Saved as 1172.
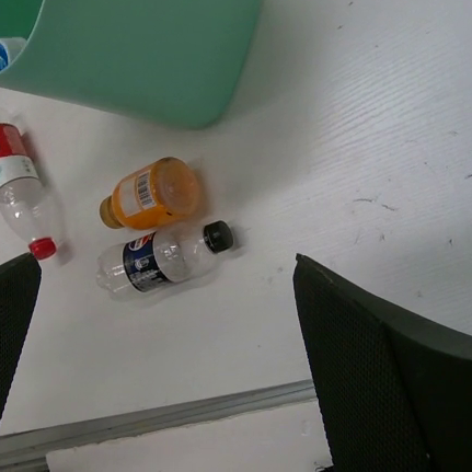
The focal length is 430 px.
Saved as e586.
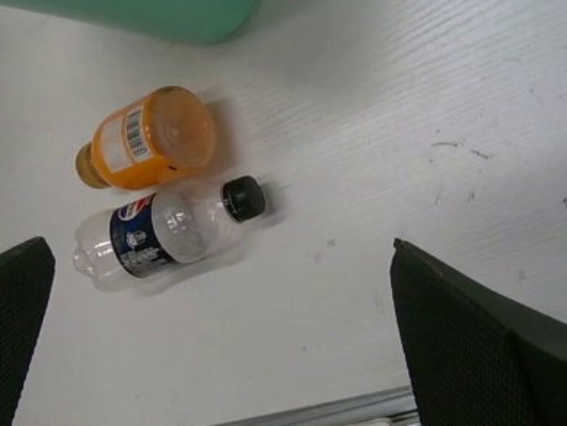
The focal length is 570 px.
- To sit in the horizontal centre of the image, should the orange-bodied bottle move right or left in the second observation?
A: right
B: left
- A
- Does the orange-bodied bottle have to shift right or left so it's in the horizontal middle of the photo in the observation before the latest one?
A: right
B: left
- A
